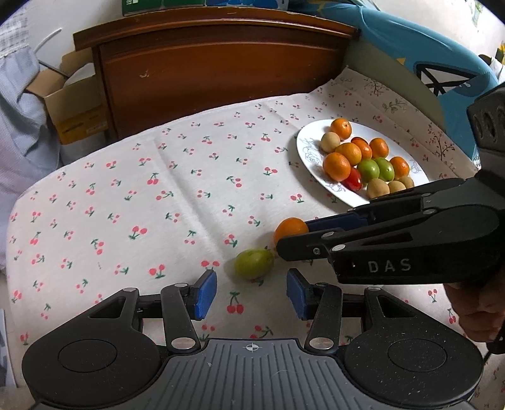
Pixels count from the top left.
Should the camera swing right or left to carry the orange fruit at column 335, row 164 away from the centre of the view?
left
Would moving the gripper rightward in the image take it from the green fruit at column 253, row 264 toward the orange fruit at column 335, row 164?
yes
